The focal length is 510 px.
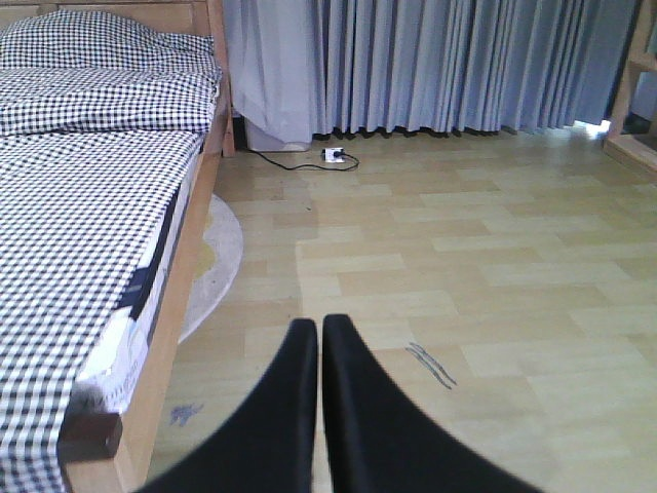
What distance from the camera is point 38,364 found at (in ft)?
2.348

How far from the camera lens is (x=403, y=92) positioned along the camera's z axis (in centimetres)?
280.2

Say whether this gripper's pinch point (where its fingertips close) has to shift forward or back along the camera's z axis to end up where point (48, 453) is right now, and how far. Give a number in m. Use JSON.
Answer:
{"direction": "forward", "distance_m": 0.529}

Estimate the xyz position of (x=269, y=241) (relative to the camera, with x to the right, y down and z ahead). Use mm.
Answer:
(-184, 62, 1928)

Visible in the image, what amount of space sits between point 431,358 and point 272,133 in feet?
5.138

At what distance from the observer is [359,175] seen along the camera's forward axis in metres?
2.463

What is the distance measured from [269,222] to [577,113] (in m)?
1.980

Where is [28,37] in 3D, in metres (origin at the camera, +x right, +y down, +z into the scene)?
(-1.139, -0.741, 2.013)

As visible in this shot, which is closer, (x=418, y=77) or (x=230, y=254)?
(x=230, y=254)

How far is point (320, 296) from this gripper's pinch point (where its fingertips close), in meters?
1.531

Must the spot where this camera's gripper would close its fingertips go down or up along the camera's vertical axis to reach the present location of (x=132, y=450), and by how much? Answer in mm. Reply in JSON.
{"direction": "down", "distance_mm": 300}

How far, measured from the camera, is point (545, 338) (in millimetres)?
1476

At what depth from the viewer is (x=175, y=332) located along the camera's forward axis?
1078 millimetres

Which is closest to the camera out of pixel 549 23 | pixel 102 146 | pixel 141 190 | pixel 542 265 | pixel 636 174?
pixel 141 190

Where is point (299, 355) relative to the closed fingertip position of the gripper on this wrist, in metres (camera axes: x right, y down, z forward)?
(-0.004, -0.005, -0.023)

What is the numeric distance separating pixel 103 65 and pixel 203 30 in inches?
20.37

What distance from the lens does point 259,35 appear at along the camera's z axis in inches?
95.65

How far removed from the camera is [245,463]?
0.211ft

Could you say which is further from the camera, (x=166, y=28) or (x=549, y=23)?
(x=549, y=23)

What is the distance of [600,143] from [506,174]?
75.4cm

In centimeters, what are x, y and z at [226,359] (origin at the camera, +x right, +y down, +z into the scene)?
(-24.9, 36.6, 139.1)

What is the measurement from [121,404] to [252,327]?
78.8 cm

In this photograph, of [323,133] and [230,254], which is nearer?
[230,254]

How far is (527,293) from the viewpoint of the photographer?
1.659m

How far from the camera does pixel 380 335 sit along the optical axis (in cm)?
148.2

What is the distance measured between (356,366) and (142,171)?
1292 millimetres

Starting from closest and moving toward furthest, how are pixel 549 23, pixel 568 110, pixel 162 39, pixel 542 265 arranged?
pixel 542 265 → pixel 162 39 → pixel 549 23 → pixel 568 110
